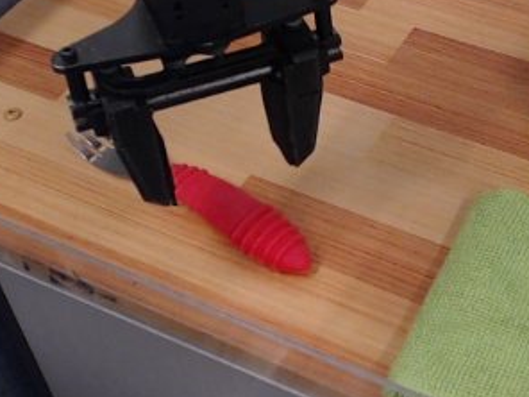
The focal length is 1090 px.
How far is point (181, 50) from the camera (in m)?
0.373
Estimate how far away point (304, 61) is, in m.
0.392
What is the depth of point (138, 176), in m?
0.395
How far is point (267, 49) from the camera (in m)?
0.401
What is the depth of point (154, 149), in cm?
39.0
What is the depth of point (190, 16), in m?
0.367
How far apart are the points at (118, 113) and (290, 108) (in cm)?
6.3
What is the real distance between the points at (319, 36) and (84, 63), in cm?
8.6
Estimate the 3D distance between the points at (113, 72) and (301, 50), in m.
0.066
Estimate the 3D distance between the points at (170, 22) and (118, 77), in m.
0.030
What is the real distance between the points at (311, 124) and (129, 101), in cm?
7.0
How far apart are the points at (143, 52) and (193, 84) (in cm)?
2.7
